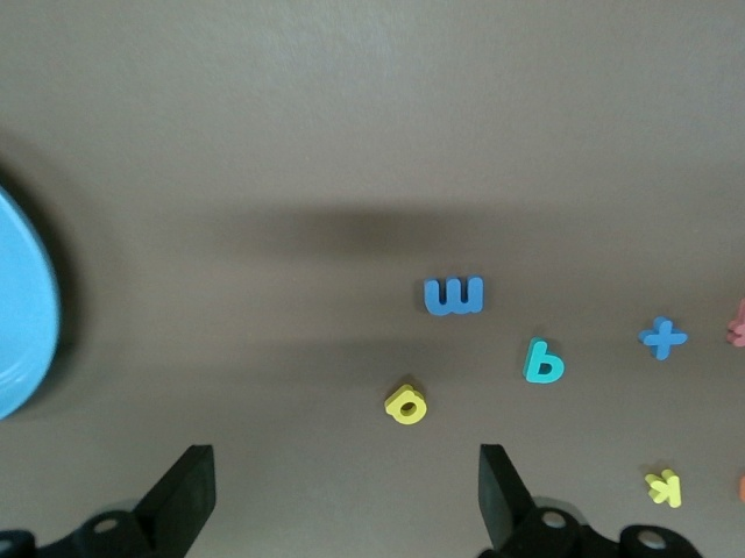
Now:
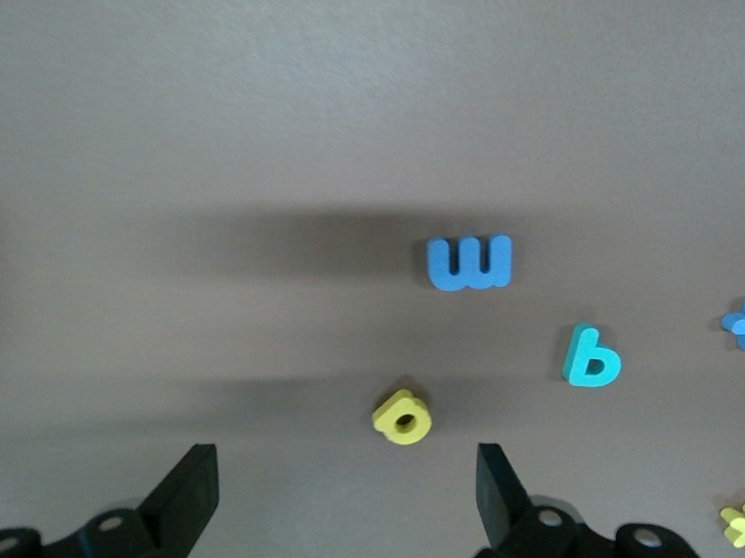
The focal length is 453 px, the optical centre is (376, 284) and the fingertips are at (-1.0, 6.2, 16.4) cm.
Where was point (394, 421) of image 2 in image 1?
[399, 407]
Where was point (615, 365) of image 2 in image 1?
[559, 367]
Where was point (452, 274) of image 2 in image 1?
[441, 304]
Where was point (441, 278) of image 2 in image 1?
[433, 306]
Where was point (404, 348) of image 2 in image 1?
[407, 354]
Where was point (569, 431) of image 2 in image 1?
[528, 416]
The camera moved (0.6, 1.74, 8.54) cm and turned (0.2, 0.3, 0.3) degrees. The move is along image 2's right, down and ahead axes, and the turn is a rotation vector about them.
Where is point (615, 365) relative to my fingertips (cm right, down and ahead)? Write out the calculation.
Match in image 1: (559, 367)
Lens distortion: small
Without the rotation = (559, 367) rotated by (-0.2, -0.3, -0.3) degrees = (557, 368)
Disparity in x = 557 - 615 = -58 px
Pixels from centre = 557 - 376 = 181 px
Depth = (focal length * move right - pixels from centre * move ahead) / disparity = (453 * 0.6 - 181 * 8.54) / (-58) = (271.8 - 1545.74) / (-58) = -1273.94 / (-58) = 22.0 cm
Right of the camera = (x - centre x) * depth / focal length = (615 - 376) * 22.0 / 453 = 11.6 cm
Down from the camera = (y - centre y) * depth / focal length = (365 - 284) * 22.0 / 453 = 3.9 cm
From the fingertips = (right, down, depth) - fingertips = (11.6, 3.9, 22.0) - (-1.0, 6.2, 16.4) = (12.6, -2.3, 5.6) cm
Between the fingers? no
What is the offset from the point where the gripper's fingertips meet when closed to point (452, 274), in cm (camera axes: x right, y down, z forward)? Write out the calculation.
Match in image 1: (441, 304)
Lens distortion: small
Without the rotation = (441, 304) rotated by (-0.2, -0.3, -0.3) degrees = (439, 305)
Disparity in y = 305 - 274 = 31 px
Pixels from centre = 305 - 284 = 21 px
Depth = (focal length * move down - pixels from centre * move ahead) / disparity = (453 * 1.74 - 21 * 8.54) / 31 = (788.22 - 179.34) / 31 = 608.88 / 31 = 19.6 cm
Right of the camera = (x - centre x) * depth / focal length = (452 - 376) * 19.6 / 453 = 3.3 cm
Down from the camera = (y - centre y) * depth / focal length = (274 - 284) * 19.6 / 453 = -0.4 cm
From the fingertips = (right, down, depth) - fingertips = (3.3, -0.4, 19.6) - (-1.0, 6.2, 16.4) = (4.3, -6.6, 3.2) cm
Between the fingers? no
